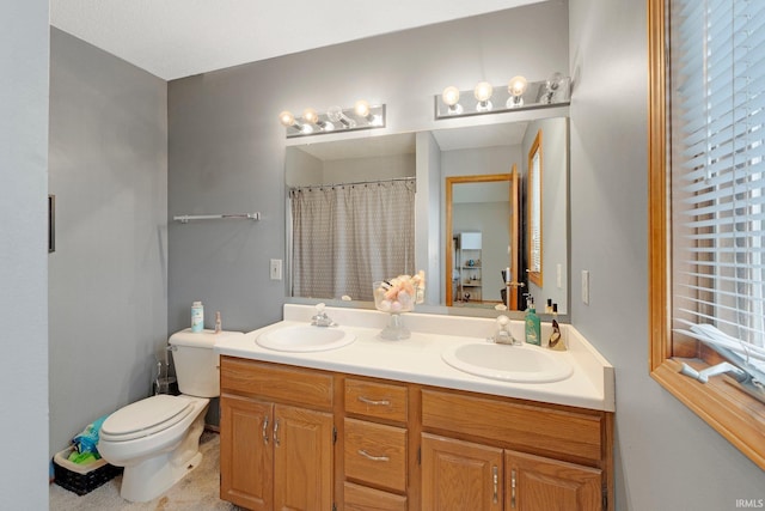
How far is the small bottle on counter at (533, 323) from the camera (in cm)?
147.6
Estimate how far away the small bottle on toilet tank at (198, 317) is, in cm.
210.7
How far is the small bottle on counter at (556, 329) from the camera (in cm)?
142.1
